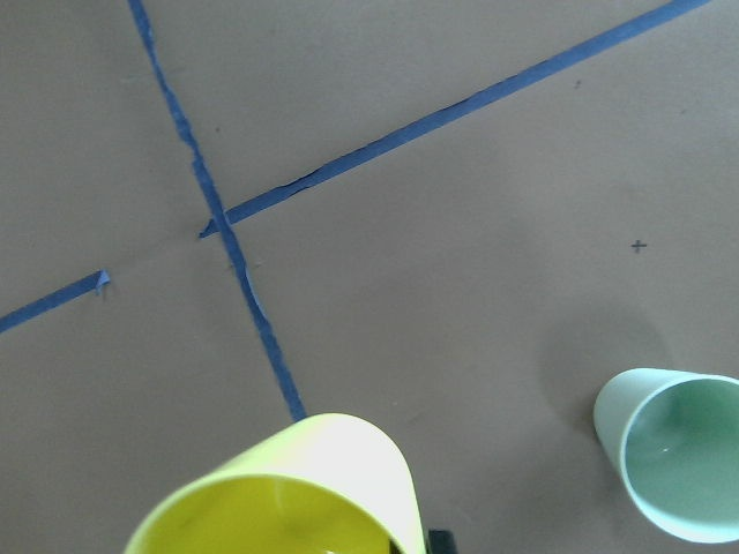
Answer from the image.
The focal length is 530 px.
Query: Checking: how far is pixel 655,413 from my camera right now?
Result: 314 millimeters
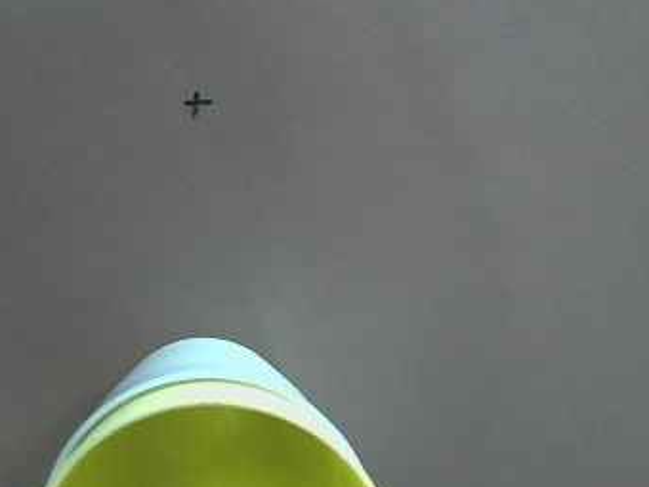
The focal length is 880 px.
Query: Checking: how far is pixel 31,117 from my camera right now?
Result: 264 millimeters
